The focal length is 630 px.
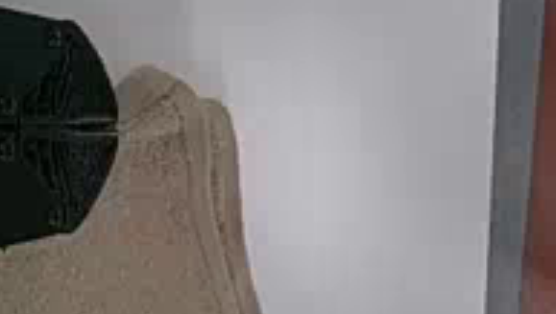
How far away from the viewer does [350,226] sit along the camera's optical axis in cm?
40.4

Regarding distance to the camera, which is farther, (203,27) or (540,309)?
(540,309)

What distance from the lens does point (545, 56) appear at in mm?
2136

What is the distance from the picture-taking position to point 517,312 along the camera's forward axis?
8.930 feet

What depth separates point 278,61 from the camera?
320 millimetres

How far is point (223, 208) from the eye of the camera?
315mm

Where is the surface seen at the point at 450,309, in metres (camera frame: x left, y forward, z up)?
(-0.149, 0.529, -0.130)

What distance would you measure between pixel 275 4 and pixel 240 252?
0.423 ft

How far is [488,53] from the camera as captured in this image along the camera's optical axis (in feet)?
1.436

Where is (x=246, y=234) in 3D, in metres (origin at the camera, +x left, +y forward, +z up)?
(0.016, 0.346, -0.042)

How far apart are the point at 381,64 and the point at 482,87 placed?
11.9 cm

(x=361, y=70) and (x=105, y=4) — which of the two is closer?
(x=105, y=4)

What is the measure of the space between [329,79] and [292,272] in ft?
0.394

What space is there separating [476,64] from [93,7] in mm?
282

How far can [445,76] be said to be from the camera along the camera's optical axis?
1.362 feet

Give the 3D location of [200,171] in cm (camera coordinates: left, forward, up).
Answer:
(3.6, 29.7, -0.6)

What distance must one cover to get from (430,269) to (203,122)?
0.271 meters

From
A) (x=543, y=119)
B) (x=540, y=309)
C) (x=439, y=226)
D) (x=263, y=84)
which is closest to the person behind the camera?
(x=263, y=84)

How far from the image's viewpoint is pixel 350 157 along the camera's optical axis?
38.0 centimetres

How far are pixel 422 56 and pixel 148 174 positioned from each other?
0.652 feet

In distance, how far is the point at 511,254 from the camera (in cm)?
248.5

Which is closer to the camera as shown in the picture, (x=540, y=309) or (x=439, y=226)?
(x=439, y=226)

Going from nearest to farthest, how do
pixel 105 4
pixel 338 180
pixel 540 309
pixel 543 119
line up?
1. pixel 105 4
2. pixel 338 180
3. pixel 543 119
4. pixel 540 309
